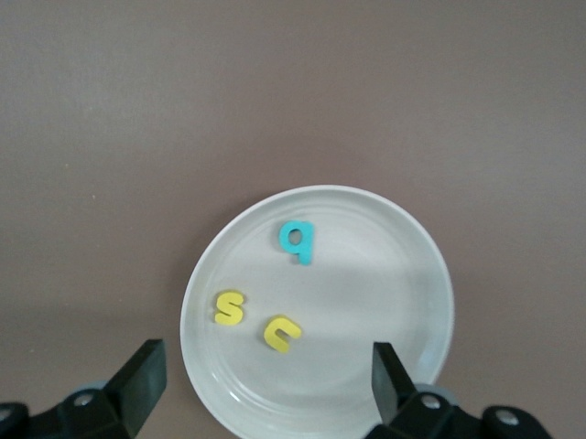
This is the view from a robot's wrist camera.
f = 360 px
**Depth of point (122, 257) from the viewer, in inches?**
It's about 9.8 in away.

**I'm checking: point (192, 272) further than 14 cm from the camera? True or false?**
True

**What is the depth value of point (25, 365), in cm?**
Somewhere near 24.6 cm.

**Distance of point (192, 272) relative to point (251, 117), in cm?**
About 12.0 cm.

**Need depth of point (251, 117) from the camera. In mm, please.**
Looks like 255 mm.

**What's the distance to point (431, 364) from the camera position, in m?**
0.272 m.

